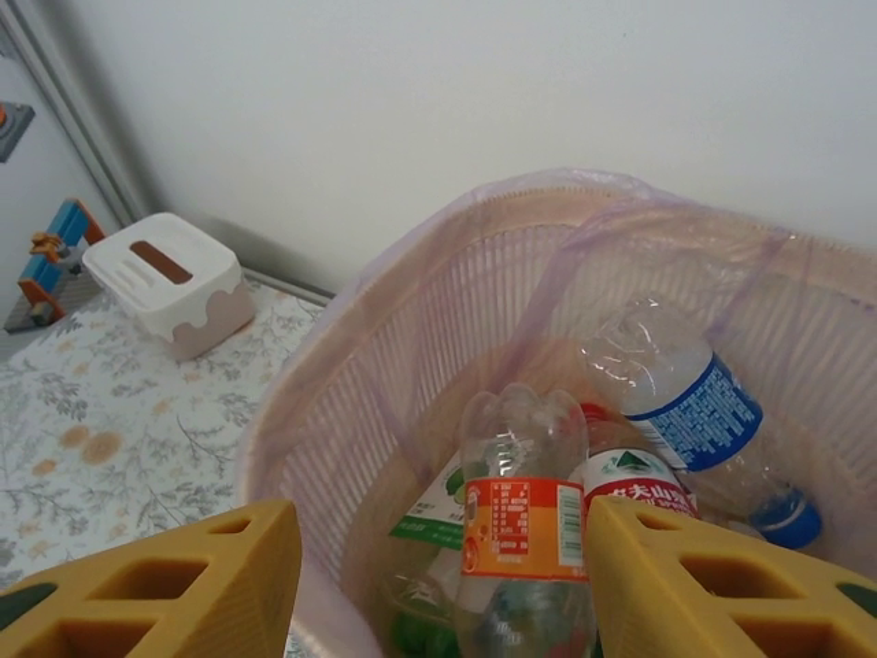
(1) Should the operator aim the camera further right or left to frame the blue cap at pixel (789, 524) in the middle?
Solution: Right.
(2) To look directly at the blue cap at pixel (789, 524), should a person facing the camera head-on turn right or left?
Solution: Left.
